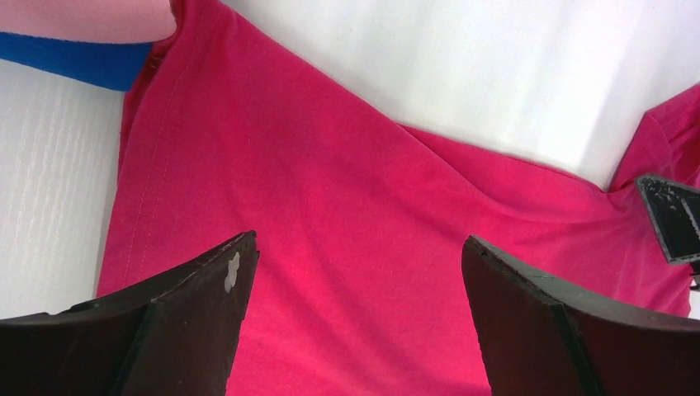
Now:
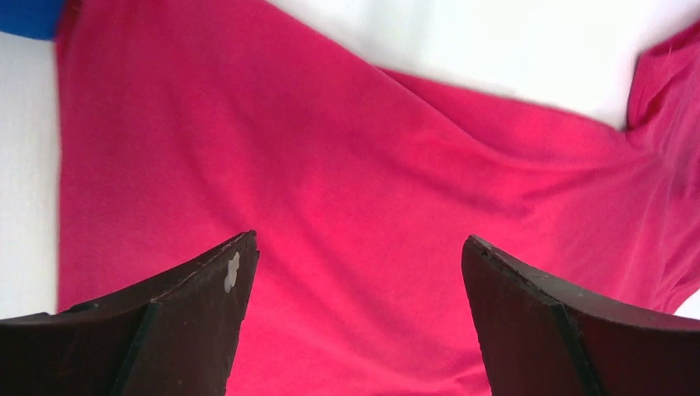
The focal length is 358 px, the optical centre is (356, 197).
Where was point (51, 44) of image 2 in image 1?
[124, 93]
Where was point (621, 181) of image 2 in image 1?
[604, 233]
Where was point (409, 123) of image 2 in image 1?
[423, 174]
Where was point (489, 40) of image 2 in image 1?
[495, 106]
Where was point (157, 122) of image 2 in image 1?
[205, 163]
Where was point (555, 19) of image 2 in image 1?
[550, 90]
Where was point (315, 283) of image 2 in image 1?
[328, 316]
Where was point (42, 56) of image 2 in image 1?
[116, 102]
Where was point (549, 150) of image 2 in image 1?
[541, 202]
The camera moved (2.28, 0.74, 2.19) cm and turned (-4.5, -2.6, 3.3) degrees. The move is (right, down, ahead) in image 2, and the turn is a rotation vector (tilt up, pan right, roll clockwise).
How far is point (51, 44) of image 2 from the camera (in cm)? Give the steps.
Match in image 1: (124, 93)
Lens distortion: small
Without the rotation = (124, 93) rotated by (4.5, 2.6, -3.3) degrees = (135, 78)
Disparity in x = 135 - 51 = 84 px
Pixels from centre = 135 - 356 = -221 px
Depth = (focal length * move right - pixels from centre * move ahead) / disparity = (358 * 2.28 - (-221) * 2.19) / 84 = (816.24 - (-483.99)) / 84 = 1300.23 / 84 = 15.5 cm
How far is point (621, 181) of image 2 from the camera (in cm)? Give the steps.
Match in image 1: (604, 233)
Lens distortion: small
Without the rotation = (604, 233) rotated by (4.5, 2.6, -3.3) degrees = (629, 190)
Disparity in y = 190 - 181 = 9 px, too small to triangulate
Depth by eye ~ 32.2 cm
